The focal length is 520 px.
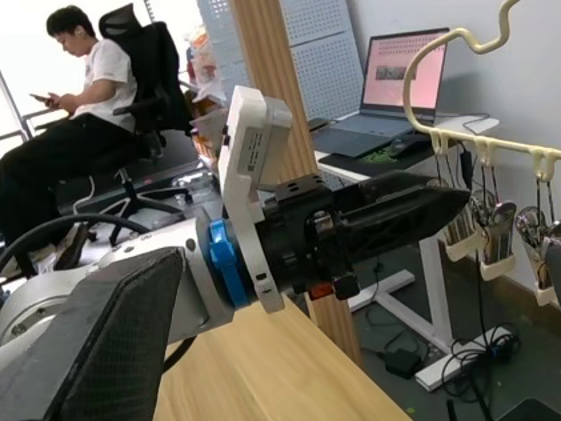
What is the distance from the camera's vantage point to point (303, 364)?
53.0cm

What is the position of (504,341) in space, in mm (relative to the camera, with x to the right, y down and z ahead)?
(538, 316, 1211)

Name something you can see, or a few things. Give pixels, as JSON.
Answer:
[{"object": "person", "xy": [81, 112]}, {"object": "laptop", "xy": [393, 84]}]

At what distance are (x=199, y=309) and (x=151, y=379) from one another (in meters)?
0.19

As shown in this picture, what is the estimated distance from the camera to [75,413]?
0.06 meters

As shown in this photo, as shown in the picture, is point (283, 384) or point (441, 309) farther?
point (441, 309)

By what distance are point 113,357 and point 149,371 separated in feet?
0.06

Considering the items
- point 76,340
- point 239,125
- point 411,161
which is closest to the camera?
point 76,340

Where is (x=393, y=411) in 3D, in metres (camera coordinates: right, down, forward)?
(0.098, 0.173, 0.442)

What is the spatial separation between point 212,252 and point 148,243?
0.04 metres

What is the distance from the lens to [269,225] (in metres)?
0.27

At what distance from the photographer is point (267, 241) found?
268 millimetres

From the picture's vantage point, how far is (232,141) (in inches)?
9.99

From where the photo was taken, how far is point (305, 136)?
21.73 inches

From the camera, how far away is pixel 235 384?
53.2 cm

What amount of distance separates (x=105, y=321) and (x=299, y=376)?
0.47 meters

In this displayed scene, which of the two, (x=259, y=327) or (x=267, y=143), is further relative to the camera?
(x=259, y=327)

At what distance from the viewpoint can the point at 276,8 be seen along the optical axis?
509 millimetres
